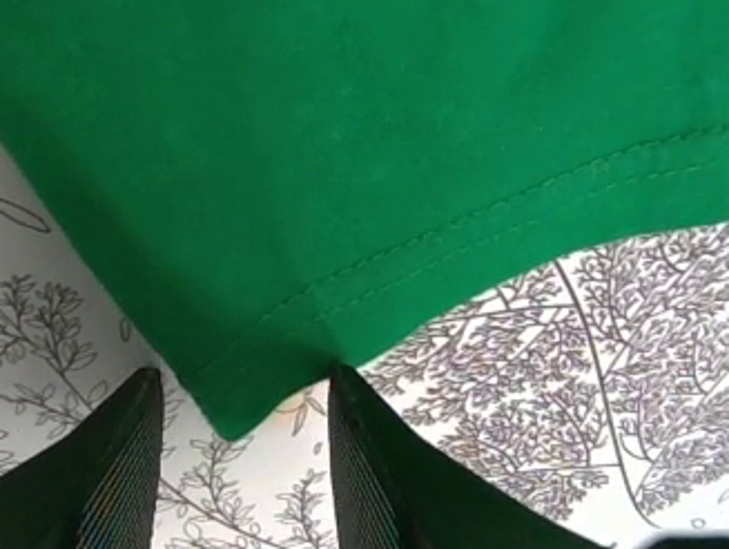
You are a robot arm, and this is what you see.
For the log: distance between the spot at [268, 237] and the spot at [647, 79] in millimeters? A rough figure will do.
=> 63 millimeters
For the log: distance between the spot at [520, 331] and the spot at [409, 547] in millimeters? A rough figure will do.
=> 100 millimeters
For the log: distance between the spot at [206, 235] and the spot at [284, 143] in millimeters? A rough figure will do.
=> 18 millimeters
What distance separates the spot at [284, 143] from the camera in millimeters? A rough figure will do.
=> 125 millimeters
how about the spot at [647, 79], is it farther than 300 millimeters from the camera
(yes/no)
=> no
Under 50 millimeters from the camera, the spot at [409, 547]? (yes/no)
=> no
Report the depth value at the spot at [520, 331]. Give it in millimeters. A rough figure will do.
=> 172 millimeters
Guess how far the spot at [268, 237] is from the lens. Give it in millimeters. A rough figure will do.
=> 135 millimeters
